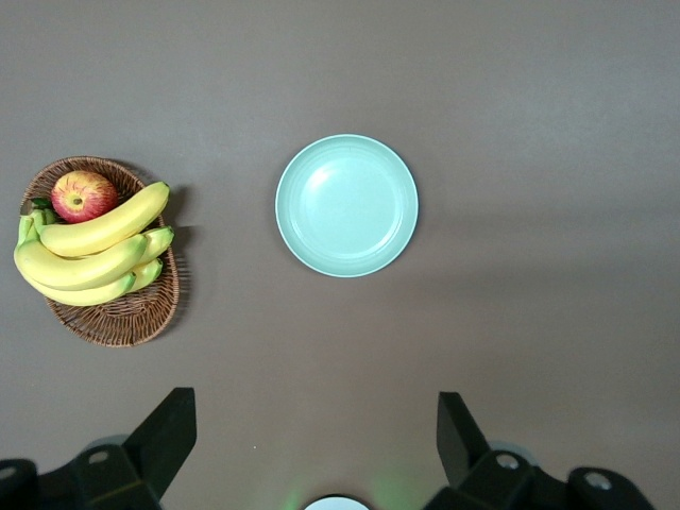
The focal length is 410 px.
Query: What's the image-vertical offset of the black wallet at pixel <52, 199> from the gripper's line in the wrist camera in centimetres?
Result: Not visible.
